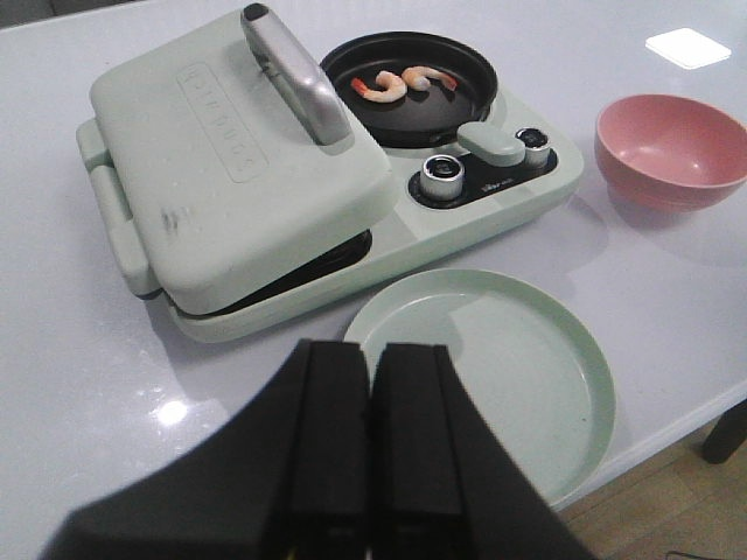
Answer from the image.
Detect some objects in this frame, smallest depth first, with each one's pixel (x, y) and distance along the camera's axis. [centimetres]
1. white electric grill: [231, 179]; 37.7 cm
2. light green plate: [533, 372]; 40.3 cm
3. black frying pan: [432, 118]; 51.8 cm
4. shrimp: [395, 88]; 53.4 cm
5. shrimp: [417, 77]; 54.4 cm
6. pink bowl: [662, 152]; 56.0 cm

